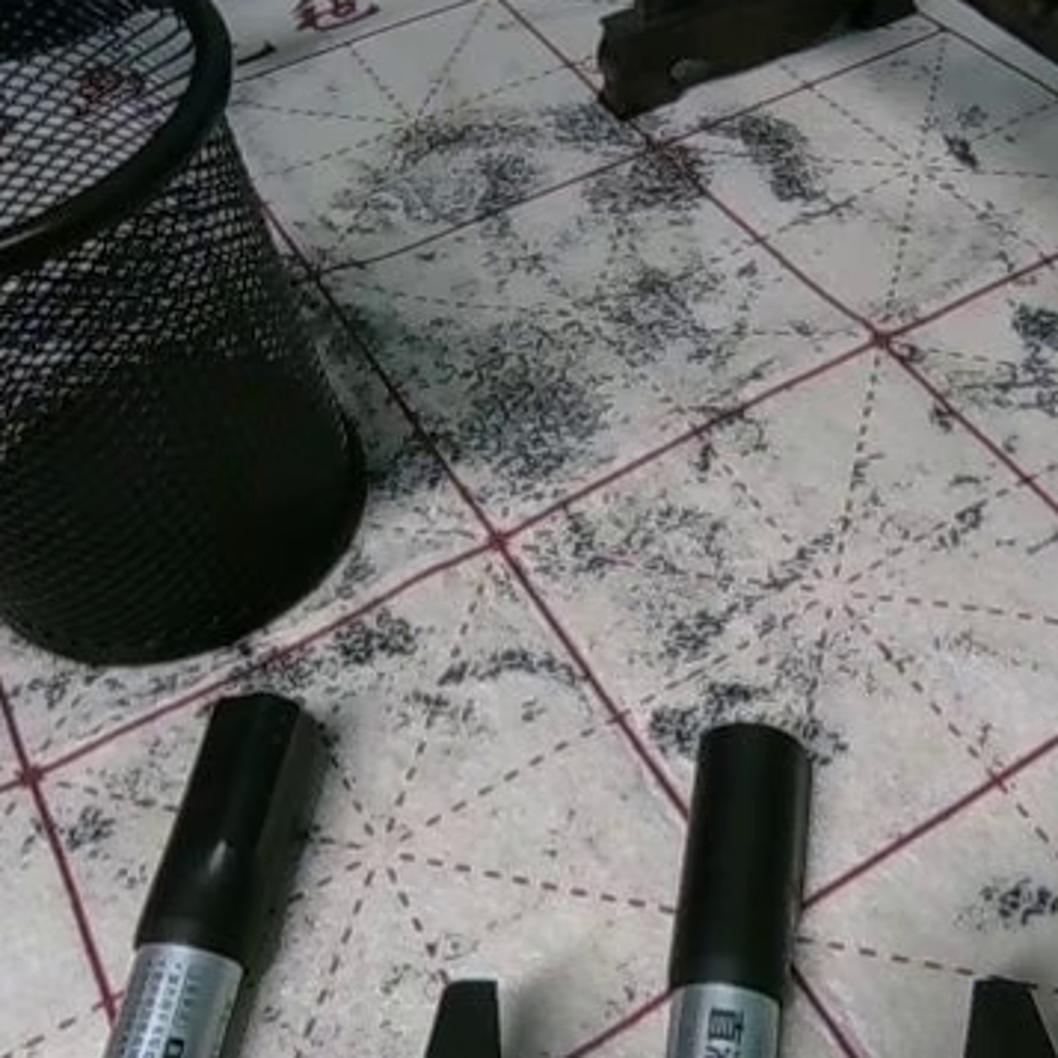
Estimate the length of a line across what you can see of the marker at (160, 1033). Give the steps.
True size ≈ 1.6 cm
Opposite edges: (115, 1018), (216, 1053)
Apparent size = √((216 − 115)² + (1053 − 1018)²) = 107 px
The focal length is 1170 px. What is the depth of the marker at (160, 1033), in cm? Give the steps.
Depth = focal length × true size ÷ apparent size = 1170 × 1.6 ÷ 107 = 17.5 cm
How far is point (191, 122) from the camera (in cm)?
16.6
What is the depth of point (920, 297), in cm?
27.5
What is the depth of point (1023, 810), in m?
0.205
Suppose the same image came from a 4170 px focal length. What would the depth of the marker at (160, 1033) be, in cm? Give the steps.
Depth = focal length × true size ÷ apparent size = 4170 × 1.6 ÷ 107 = 62.4 cm
